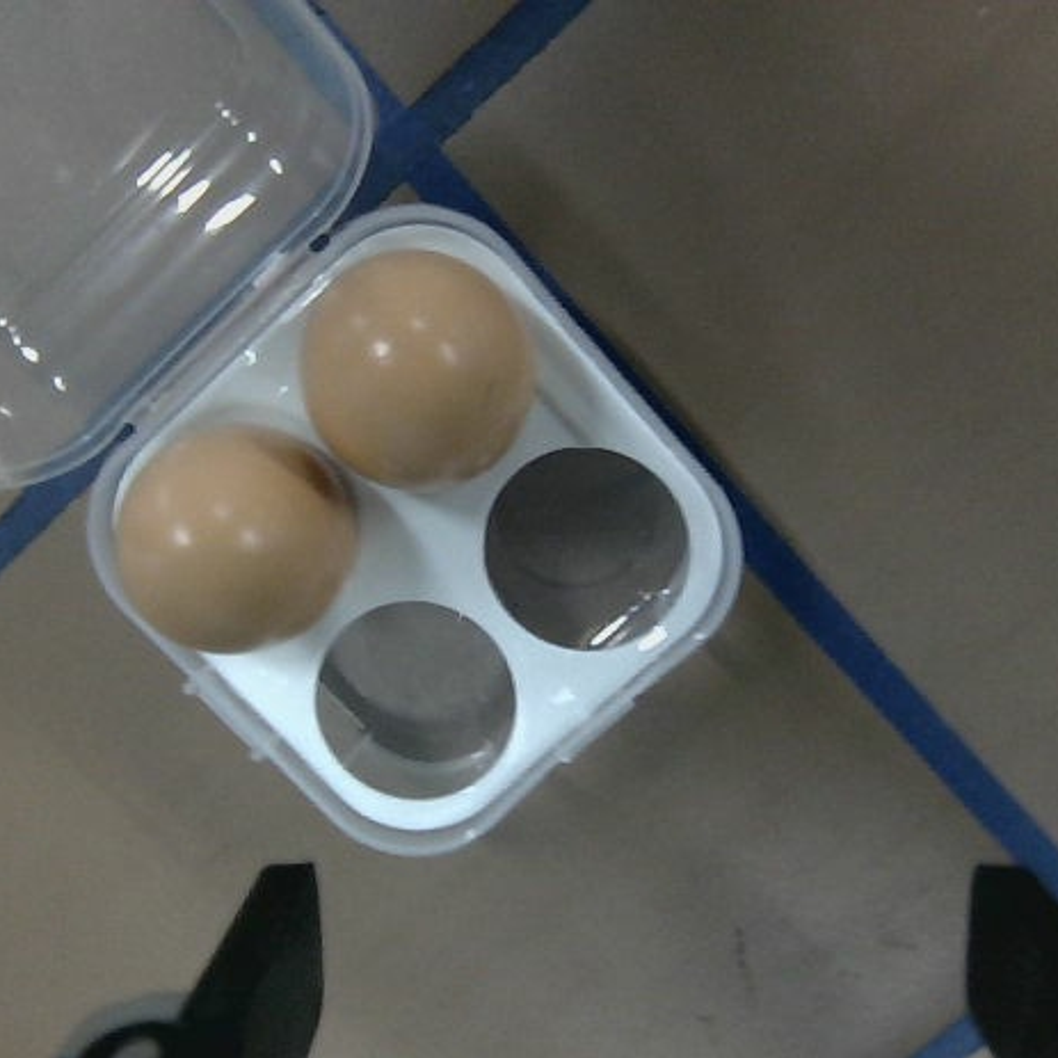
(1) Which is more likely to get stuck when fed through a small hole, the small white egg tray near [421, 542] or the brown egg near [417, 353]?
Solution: The small white egg tray.
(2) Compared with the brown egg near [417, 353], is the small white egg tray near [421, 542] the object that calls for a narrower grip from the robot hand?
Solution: No.
